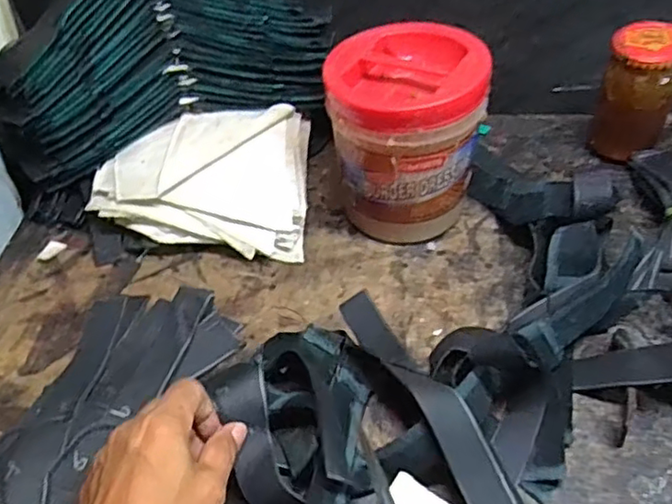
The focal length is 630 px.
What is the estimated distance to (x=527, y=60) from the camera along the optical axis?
65.5cm

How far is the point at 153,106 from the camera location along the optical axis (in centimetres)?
54.6

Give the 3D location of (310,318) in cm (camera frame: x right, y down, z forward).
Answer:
(-2.0, 5.1, 48.5)

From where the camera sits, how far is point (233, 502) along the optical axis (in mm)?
390

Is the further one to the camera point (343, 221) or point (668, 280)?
point (343, 221)

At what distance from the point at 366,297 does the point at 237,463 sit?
16.7 centimetres

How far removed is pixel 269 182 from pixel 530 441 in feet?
0.933

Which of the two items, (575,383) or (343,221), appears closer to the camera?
(575,383)

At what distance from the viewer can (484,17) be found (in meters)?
0.611

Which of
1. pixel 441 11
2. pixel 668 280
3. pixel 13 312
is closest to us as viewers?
pixel 668 280

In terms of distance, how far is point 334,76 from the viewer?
0.467m

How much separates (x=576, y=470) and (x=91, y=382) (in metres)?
0.329

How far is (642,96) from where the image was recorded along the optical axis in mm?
531

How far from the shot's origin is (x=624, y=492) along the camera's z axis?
0.382 m

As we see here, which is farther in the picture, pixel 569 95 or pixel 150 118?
pixel 569 95

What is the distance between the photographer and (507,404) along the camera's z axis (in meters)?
0.419

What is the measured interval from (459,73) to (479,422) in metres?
0.238

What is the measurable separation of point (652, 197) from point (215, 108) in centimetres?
38.2

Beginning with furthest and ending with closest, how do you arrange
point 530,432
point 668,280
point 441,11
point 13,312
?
point 441,11 → point 13,312 → point 668,280 → point 530,432

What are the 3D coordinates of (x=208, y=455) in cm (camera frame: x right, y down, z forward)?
(-7.1, 11.4, 35.1)

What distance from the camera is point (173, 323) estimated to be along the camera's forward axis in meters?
0.472

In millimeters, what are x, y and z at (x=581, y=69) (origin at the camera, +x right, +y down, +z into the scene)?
(253, -188, 650)

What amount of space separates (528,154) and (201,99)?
30.9cm
